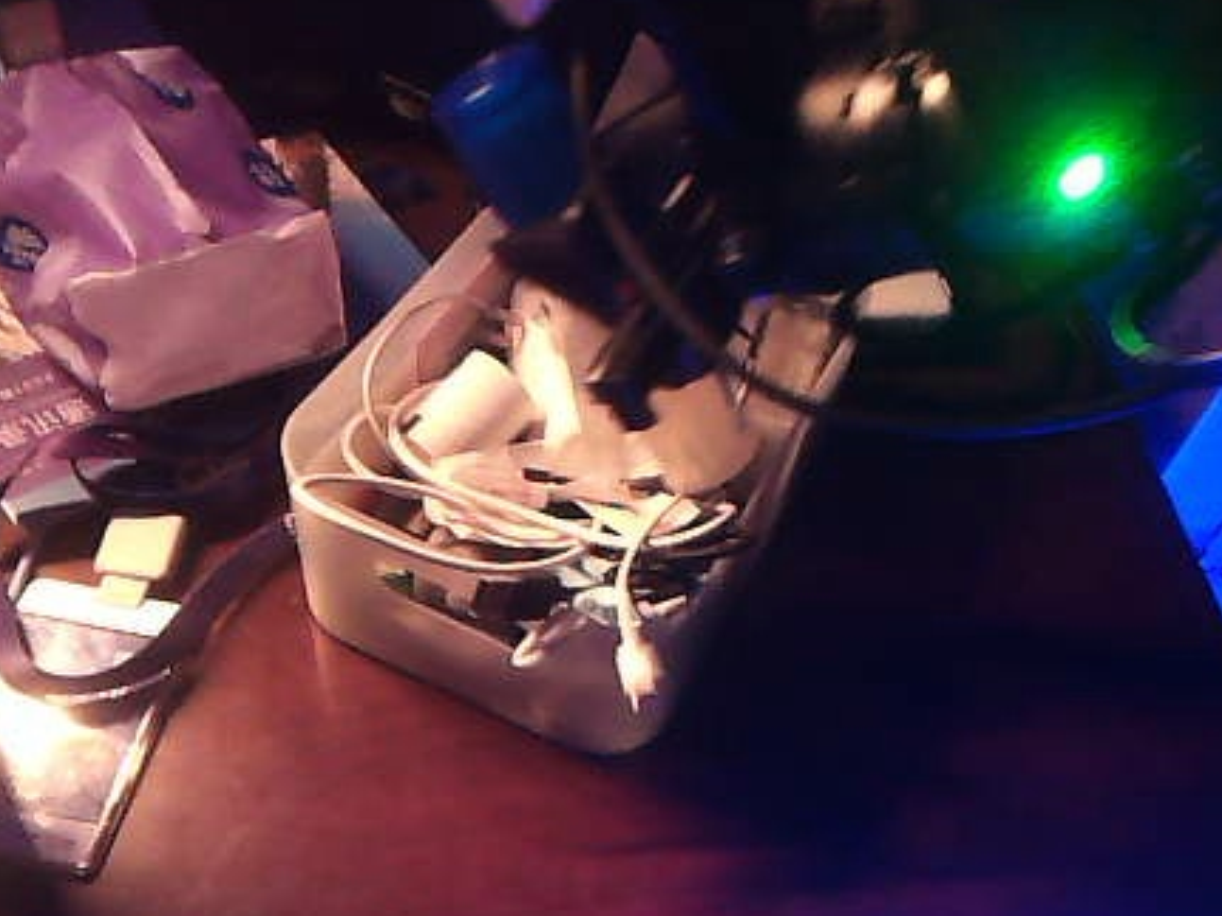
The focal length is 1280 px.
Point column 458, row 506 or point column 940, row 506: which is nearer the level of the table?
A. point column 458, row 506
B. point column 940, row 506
B.
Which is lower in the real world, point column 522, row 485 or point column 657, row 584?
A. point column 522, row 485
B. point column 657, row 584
A.
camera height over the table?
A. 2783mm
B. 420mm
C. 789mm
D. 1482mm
B.
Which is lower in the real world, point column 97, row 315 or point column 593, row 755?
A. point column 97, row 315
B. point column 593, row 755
B.
